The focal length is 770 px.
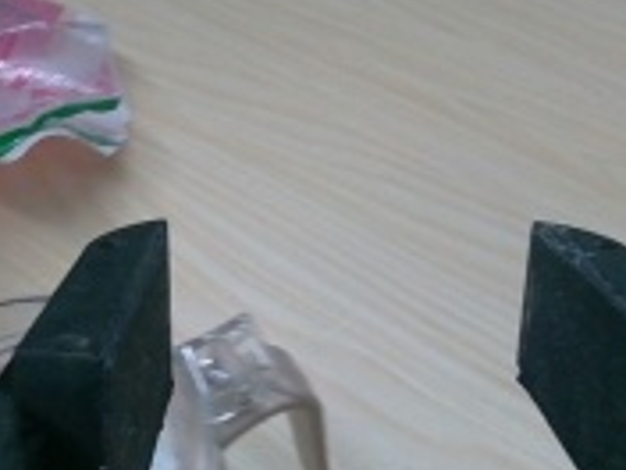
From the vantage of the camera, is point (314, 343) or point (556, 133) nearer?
point (314, 343)

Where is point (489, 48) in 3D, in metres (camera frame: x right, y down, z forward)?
(0.099, -0.106, 0.442)

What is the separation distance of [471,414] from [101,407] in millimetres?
225

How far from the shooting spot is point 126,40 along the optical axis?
45.2 cm

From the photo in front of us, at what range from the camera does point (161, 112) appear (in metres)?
0.401

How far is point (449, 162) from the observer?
37.3 centimetres

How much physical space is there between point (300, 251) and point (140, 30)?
0.205 metres

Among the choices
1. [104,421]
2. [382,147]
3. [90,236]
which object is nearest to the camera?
[104,421]

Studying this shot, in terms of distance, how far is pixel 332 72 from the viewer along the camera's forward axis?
1.398 ft

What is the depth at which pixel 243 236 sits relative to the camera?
1.109ft

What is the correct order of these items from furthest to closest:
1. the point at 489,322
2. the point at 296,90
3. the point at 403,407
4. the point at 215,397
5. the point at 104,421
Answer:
the point at 296,90, the point at 489,322, the point at 403,407, the point at 215,397, the point at 104,421

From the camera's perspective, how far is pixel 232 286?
319 mm

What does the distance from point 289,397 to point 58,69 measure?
23.2 cm

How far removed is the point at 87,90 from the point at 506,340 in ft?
0.690

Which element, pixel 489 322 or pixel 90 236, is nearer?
pixel 489 322

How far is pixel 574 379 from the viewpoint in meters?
0.092

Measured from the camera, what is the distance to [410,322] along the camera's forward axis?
306 millimetres

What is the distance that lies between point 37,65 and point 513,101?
9.37 inches

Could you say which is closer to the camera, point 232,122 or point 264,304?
point 264,304

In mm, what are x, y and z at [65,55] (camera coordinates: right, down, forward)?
(-117, -85, 359)

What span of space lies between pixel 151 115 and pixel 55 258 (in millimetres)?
104

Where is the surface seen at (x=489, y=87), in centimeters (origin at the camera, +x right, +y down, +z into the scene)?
(9.3, -7.9, 41.4)

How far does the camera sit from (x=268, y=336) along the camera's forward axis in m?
0.302
